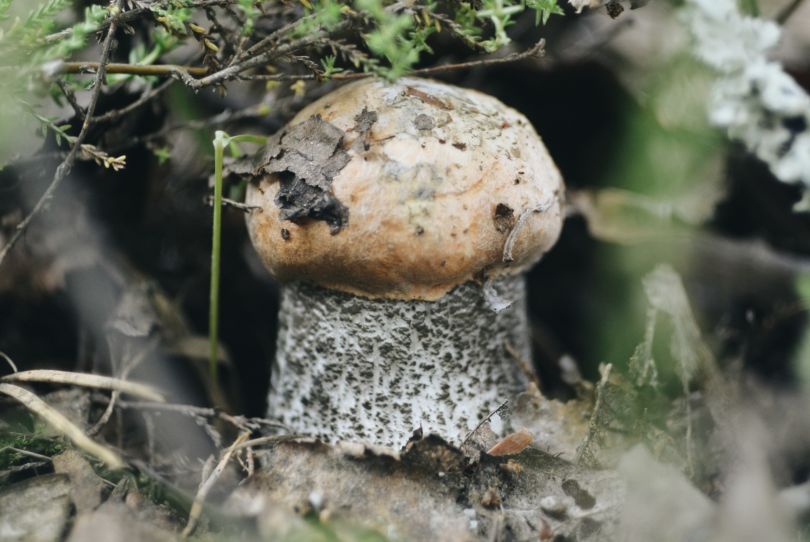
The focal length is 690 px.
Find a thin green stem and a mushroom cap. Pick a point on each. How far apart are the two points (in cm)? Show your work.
Thin green stem: pixel (215, 261), depth ≈ 12.4 cm
Mushroom cap: pixel (404, 192), depth ≈ 10.8 cm
Offset across the image ≈ 3.6 cm
Depth offset = 12.4 - 10.8 = 1.6 cm
Total distance = √(offset across the image² + depth offset²) = √(3.6² + 1.6²) = 3.9 cm
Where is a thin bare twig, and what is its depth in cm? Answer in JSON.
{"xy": [130, 69], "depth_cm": 11.8}
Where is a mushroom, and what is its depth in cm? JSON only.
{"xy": [400, 256], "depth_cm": 10.9}
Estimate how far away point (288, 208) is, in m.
0.113
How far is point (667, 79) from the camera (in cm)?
17.4
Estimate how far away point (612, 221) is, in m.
0.170
